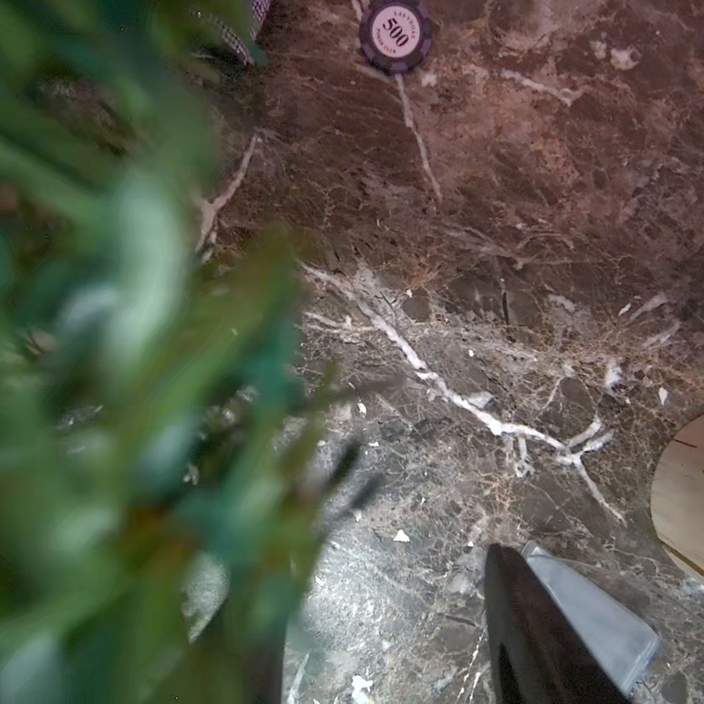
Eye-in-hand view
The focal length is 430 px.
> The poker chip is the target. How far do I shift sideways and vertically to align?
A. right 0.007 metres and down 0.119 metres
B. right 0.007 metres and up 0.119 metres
B
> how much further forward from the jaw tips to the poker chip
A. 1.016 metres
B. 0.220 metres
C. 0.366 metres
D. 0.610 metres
B
